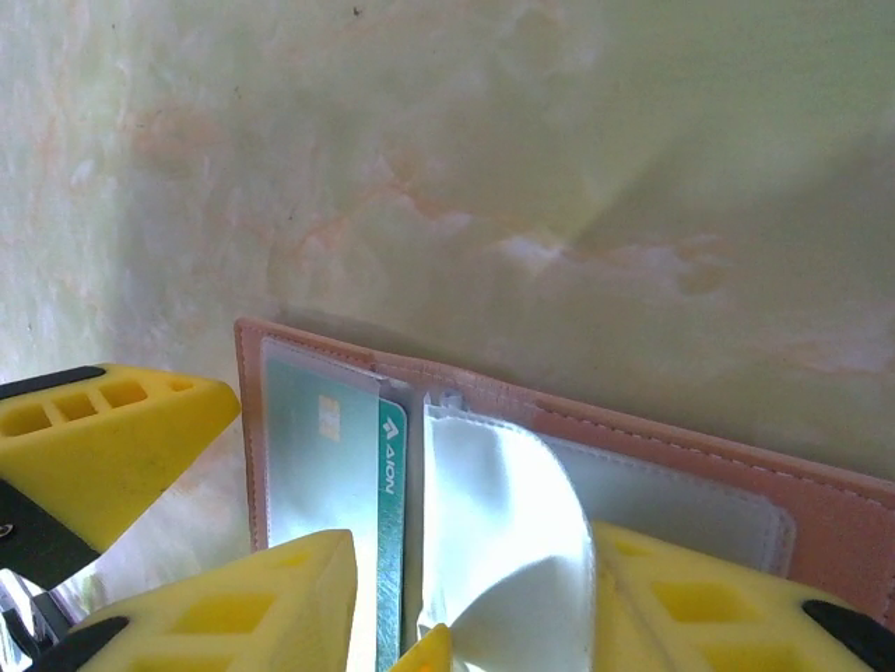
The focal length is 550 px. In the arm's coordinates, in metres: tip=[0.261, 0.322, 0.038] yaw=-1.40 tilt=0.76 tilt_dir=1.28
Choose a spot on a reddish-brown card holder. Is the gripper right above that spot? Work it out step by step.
Reddish-brown card holder: at (671, 445)
Where the gripper would land: (520, 513)
Gap right in the image ≈ 0.027 m
Gap up in the image ≈ 0.017 m
Image right, in the arm's axes = (cos(yaw), sin(yaw)) = (cos(-1.40), sin(-1.40)) = (0.170, -0.985)
Image up, in the arm's axes = (-sin(yaw), cos(yaw)) = (0.985, 0.170)
Move = gap right * image right + gap up * image up = 0.027 * (0.170, -0.985) + 0.017 * (0.985, 0.170) = (0.021, -0.024) m
Target = tip + move = (0.261, 0.322) + (0.021, -0.024) = (0.282, 0.298) m
Distance to move = sqrt(0.021^2 + (-0.024)^2) = 0.032 m
Lined up (within 0.02 m)? 0.032 >= 0.02, so no
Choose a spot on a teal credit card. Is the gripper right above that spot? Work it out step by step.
Teal credit card: at (389, 476)
Where the gripper would land: (520, 513)
Gap right in the image ≈ -0.035 m
Gap up in the image ≈ 0.000 m
Image right, in the arm's axes = (cos(yaw), sin(yaw)) = (cos(-1.40), sin(-1.40)) = (0.170, -0.985)
Image up, in the arm's axes = (-sin(yaw), cos(yaw)) = (0.985, 0.170)
Move = gap right * image right + gap up * image up = -0.035 * (0.170, -0.985) + 0.000 * (0.985, 0.170) = (-0.006, 0.034) m
Target = tip + move = (0.261, 0.322) + (-0.006, 0.034) = (0.255, 0.356) m
Distance to move = sqrt((-0.006)^2 + 0.034^2) = 0.035 m
Lined up (within 0.02 m)? 0.035 >= 0.02, so no
